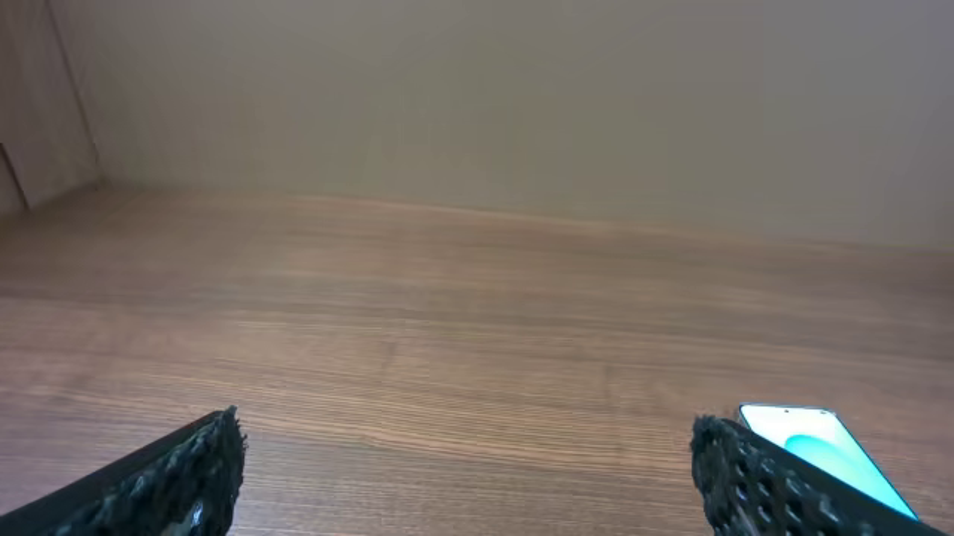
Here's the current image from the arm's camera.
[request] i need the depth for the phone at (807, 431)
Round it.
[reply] 0.32 meters
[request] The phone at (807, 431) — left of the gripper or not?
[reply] No
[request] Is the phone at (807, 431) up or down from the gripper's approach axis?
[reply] Down
